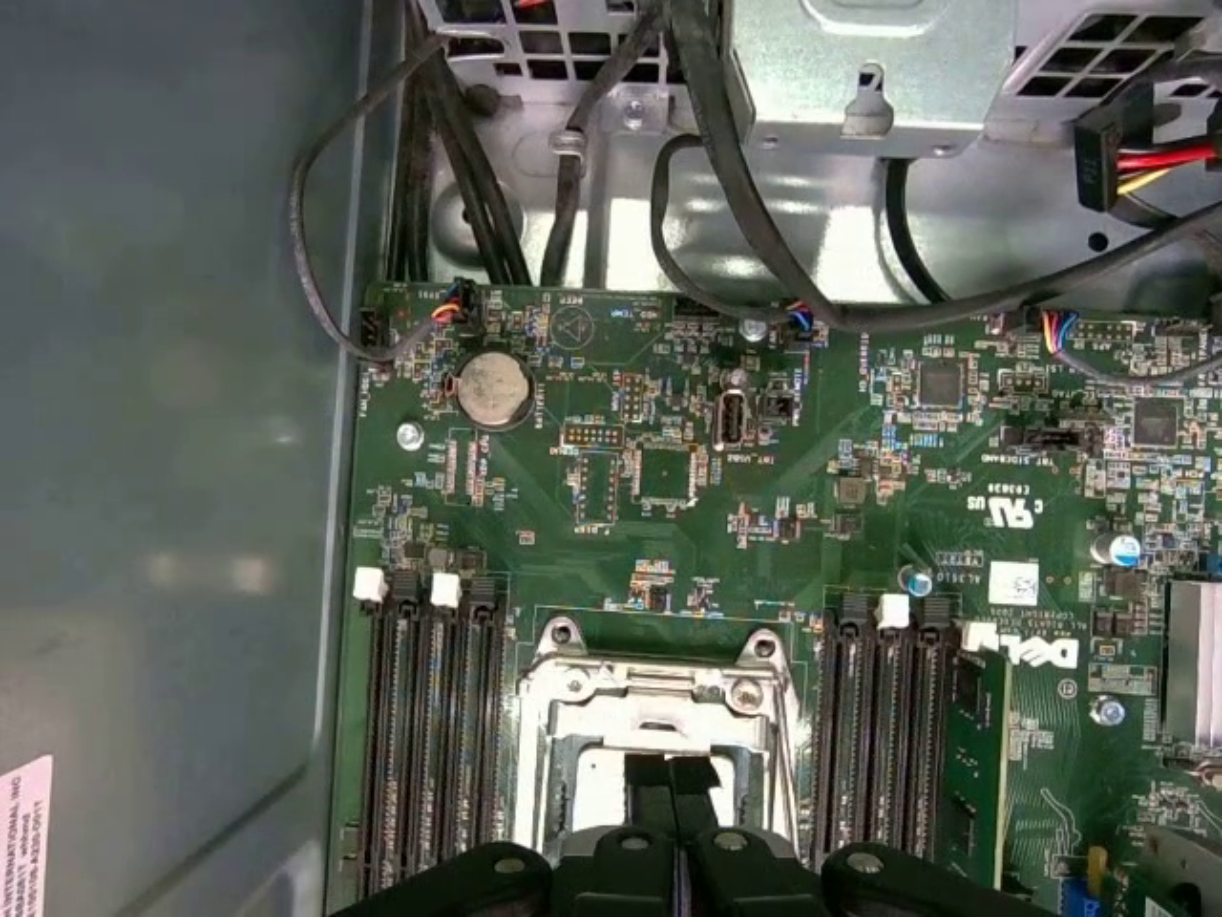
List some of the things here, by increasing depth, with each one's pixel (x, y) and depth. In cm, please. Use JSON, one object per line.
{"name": "black cable", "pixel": [646, 29], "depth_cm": 18.6}
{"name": "black cable", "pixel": [1119, 258], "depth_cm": 18.9}
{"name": "black memory slot", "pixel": [930, 696], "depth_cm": 20.0}
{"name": "black memory slot", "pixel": [900, 801], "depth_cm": 20.2}
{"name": "black memory slot", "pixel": [883, 749], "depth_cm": 20.2}
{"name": "black memory slot", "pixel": [854, 782], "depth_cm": 20.3}
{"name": "black memory slot", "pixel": [825, 730], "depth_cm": 20.3}
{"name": "green motherboard", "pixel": [961, 551], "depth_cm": 20.5}
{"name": "black memory slot", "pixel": [388, 711], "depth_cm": 20.8}
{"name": "black memory slot", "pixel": [415, 847], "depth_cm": 20.8}
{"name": "black memory slot", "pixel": [484, 818], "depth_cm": 20.8}
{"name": "black memory slot", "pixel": [447, 812], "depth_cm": 20.9}
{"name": "black memory slot", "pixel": [371, 837], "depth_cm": 20.9}
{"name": "black memory slot", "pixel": [400, 635], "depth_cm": 21.0}
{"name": "black cable", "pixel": [898, 224], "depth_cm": 21.3}
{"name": "black cable", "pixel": [659, 193], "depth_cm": 22.2}

